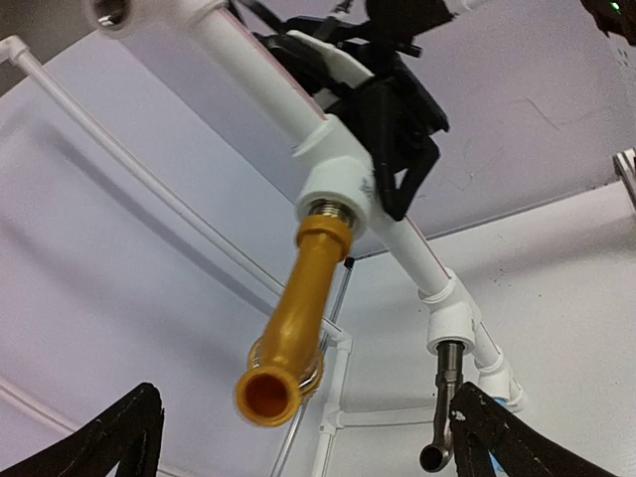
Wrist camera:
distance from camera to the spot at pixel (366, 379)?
About 63.9 centimetres from the camera.
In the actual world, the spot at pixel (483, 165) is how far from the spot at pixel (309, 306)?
approx 61.8 centimetres
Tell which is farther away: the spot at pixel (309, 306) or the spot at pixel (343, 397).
The spot at pixel (343, 397), I'd say.
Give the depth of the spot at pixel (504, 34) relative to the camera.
Maybe 41.5 centimetres.
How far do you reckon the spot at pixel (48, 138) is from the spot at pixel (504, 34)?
About 83.5 centimetres.
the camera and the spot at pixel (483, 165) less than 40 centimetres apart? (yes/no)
No.
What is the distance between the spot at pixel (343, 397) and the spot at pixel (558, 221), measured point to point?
~55.8 centimetres
